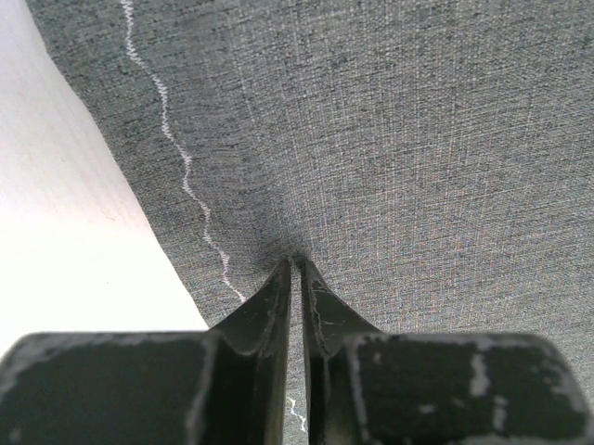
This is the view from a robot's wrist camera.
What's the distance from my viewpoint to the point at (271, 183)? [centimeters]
12.6 cm
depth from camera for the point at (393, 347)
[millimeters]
33 mm
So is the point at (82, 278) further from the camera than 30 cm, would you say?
no
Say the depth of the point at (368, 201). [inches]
5.2 in
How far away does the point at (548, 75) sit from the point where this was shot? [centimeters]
11.0 cm
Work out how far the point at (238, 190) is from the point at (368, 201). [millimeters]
47 mm
